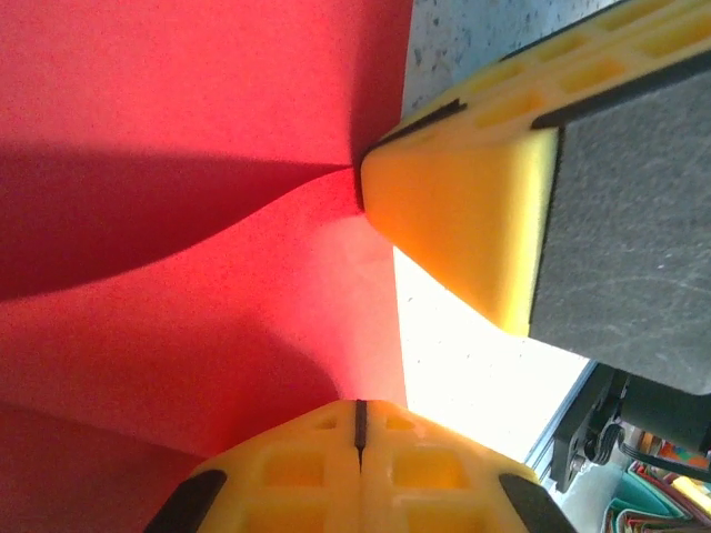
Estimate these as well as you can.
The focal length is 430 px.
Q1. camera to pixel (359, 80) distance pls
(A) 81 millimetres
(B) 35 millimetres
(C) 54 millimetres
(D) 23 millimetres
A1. (A)

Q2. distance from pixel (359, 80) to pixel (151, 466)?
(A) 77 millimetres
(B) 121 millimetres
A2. (A)

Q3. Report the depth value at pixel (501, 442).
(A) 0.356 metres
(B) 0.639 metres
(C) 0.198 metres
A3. (C)

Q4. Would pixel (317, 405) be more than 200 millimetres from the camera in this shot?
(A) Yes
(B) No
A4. (B)

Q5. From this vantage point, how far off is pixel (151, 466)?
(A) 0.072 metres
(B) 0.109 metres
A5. (A)

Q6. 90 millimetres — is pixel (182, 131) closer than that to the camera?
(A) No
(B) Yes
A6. (B)

